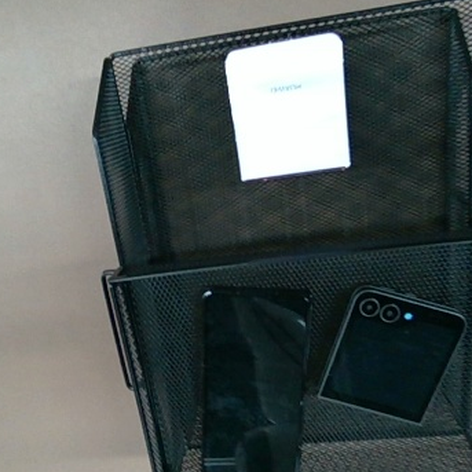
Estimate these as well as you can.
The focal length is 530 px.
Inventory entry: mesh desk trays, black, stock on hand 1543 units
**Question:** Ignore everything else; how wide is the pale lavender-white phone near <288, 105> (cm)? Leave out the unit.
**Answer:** 7.3

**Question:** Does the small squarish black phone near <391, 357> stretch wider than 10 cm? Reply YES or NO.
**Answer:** NO

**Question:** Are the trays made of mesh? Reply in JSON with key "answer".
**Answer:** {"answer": "yes"}

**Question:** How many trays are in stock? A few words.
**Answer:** 1543 units

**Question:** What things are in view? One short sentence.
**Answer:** Black mesh trays hold a long black phone, a squarish black phone with two round lenses, and a flat white object with rounded corners.

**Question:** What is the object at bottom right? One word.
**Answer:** Phone

